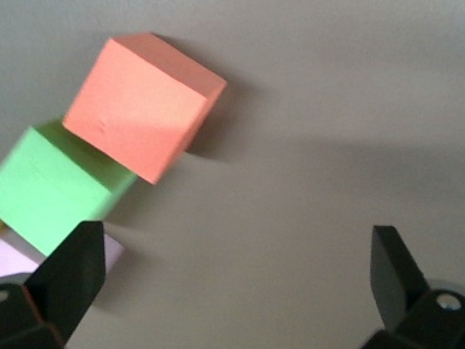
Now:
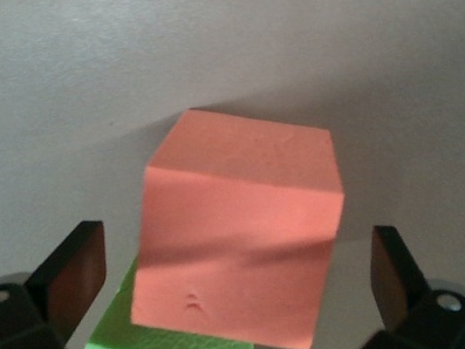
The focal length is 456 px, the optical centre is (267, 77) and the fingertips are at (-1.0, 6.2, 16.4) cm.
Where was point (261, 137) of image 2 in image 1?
[183, 62]
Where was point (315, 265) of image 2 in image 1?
[175, 133]
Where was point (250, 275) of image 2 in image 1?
[137, 124]
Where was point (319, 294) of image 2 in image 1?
[170, 151]
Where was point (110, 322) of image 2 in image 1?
[48, 125]
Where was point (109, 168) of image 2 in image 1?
[85, 47]
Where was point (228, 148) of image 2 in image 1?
[160, 55]
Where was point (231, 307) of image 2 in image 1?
[120, 139]
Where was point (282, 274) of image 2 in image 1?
[155, 131]
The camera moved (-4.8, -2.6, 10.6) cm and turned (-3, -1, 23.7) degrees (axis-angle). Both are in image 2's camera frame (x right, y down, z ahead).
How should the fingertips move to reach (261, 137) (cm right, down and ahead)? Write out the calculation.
Match in image 1: (183, 62)
Lens distortion: small
With the camera's turn undone = (183, 62) rotated by (3, 1, -23.7) degrees = (187, 72)
Shift in x = 187 - 261 = -74 px
Pixels from centre = 187 - 267 = -80 px
Depth = (focal length * move right - pixels from centre * move ahead) / shift = (456 * (-4.8) - (-80) * 10.6) / (-74) = (-2188.8 - (-848)) / (-74) = -1340.8 / (-74) = 18.1 cm
Right of the camera = (x - centre x) * depth / focal length = (261 - 267) * 18.1 / 456 = -0.2 cm
Down from the camera = (y - centre y) * depth / focal length = (137 - 77) * 18.1 / 456 = 2.4 cm
Offset = (right, down, depth) - fingertips = (-0.2, 2.4, 18.1) - (-1.0, 6.2, 16.4) = (0.8, -3.8, 1.7) cm
Between the fingers? no
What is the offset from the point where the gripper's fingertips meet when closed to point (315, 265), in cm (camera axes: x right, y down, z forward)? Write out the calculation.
Match in image 1: (175, 133)
Lens distortion: small
With the camera's turn undone = (175, 133) rotated by (3, 1, -23.7) degrees = (209, 140)
Shift in y = 140 - 265 = -125 px
Pixels from centre = 140 - 77 = 63 px
Depth = (focal length * move down - pixels from centre * move ahead) / shift = (456 * (-2.6) - 63 * 10.6) / (-125) = (-1185.6 - 667.8) / (-125) = -1853.4 / (-125) = 14.8 cm
Right of the camera = (x - centre x) * depth / focal length = (315 - 267) * 14.8 / 456 = 1.6 cm
Down from the camera = (y - centre y) * depth / focal length = (265 - 77) * 14.8 / 456 = 6.1 cm
Offset = (right, down, depth) - fingertips = (1.6, 6.1, 14.8) - (-1.0, 6.2, 16.4) = (2.6, -0.1, -1.6) cm
Between the fingers? maybe
